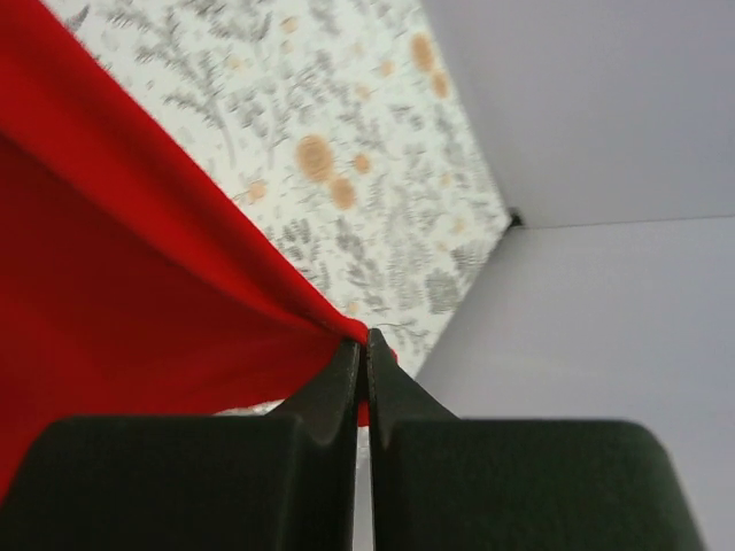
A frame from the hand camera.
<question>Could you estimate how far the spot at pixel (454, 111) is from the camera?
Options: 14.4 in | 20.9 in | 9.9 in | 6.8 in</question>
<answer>20.9 in</answer>
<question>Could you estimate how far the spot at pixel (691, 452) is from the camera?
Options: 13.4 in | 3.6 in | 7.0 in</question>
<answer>13.4 in</answer>
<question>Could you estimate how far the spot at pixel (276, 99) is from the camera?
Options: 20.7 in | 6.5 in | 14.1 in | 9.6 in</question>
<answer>14.1 in</answer>
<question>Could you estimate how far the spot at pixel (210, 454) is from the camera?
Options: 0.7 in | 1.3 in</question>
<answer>1.3 in</answer>
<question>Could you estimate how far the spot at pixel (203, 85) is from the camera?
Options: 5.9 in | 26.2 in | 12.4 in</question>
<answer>12.4 in</answer>
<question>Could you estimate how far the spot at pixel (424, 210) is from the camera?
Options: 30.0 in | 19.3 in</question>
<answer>19.3 in</answer>
